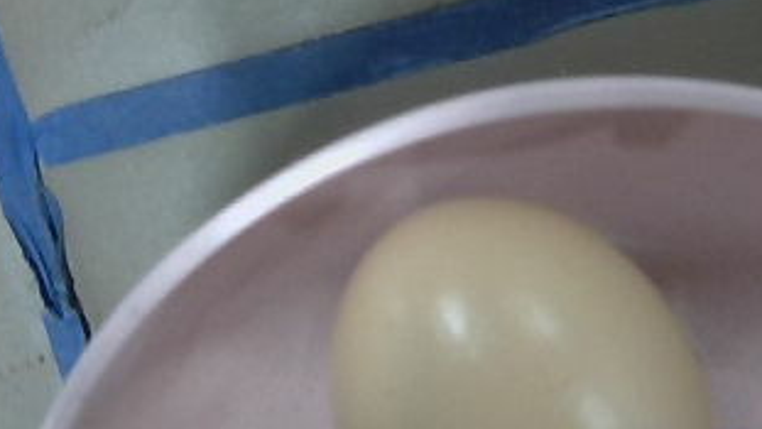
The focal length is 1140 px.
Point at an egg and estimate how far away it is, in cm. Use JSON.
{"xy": [523, 415], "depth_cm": 13.3}
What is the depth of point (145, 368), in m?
0.179
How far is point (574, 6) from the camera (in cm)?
19.1
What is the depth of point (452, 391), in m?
0.135
